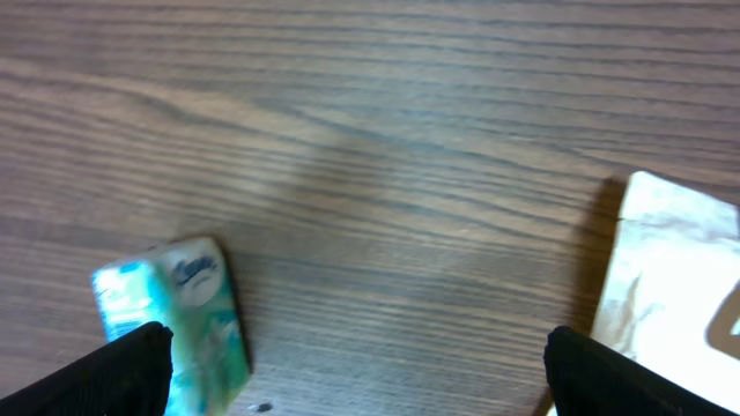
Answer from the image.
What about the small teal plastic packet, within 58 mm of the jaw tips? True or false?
false

